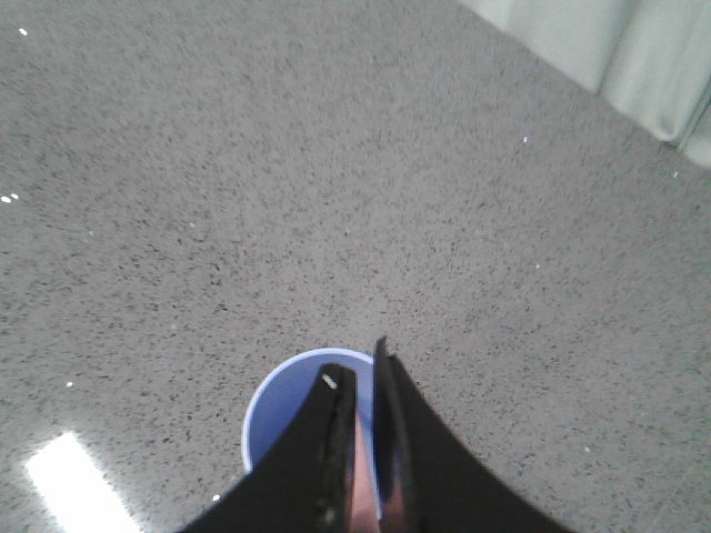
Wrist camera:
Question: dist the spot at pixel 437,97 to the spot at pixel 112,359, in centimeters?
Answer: approximately 35.2 cm

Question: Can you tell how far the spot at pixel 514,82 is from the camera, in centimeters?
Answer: approximately 52.9 cm

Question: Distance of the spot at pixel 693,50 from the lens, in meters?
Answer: approximately 0.433 m

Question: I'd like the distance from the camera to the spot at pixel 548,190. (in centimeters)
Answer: approximately 46.4 cm

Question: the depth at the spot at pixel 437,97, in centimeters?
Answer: approximately 51.0 cm

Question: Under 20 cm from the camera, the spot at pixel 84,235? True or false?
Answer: false

